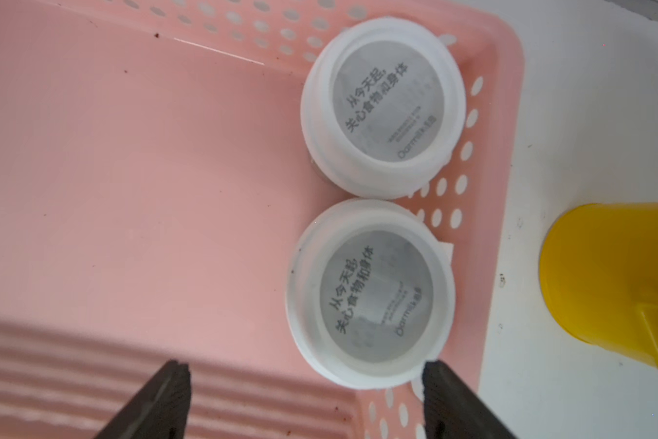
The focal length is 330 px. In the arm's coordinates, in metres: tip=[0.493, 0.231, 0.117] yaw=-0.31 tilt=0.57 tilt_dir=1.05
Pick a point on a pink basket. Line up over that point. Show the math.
Pink basket: pixel (77, 191)
Spot straight below the gripper: (288, 337)
Error right in the picture ≈ -0.119 m
Error up in the picture ≈ 0.060 m
Picture right, in the arm's axes = (cos(yaw), sin(yaw)) = (cos(-0.31), sin(-0.31)) = (0.952, -0.305)
Picture up, in the arm's axes = (-sin(yaw), cos(yaw)) = (0.305, 0.952)
Move = error right × picture right + error up × picture up = -0.119 × (0.952, -0.305) + 0.060 × (0.305, 0.952) = (-0.095, 0.093) m
Target = tip + move = (0.493, 0.231) + (-0.095, 0.093) = (0.398, 0.324) m
Length of the move = √((-0.095)² + 0.093²) = 0.133 m
Already lined up (within 0.02 m)? 0.133 ≥ 0.02, so no
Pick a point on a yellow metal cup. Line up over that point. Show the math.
Yellow metal cup: pixel (651, 274)
Spot straight below the gripper: (288, 337)
Error right in the picture ≈ 0.180 m
Error up in the picture ≈ 0.020 m
Picture right, in the arm's axes = (cos(yaw), sin(yaw)) = (cos(-0.31), sin(-0.31)) = (0.952, -0.305)
Picture up, in the arm's axes = (-sin(yaw), cos(yaw)) = (0.305, 0.952)
Move = error right × picture right + error up × picture up = 0.180 × (0.952, -0.305) + 0.020 × (0.305, 0.952) = (0.177, -0.036) m
Target = tip + move = (0.493, 0.231) + (0.177, -0.036) = (0.670, 0.195) m
Length of the move = √(0.177² + (-0.036)²) = 0.181 m
Already lined up (within 0.02 m)? 0.181 ≥ 0.02, so no
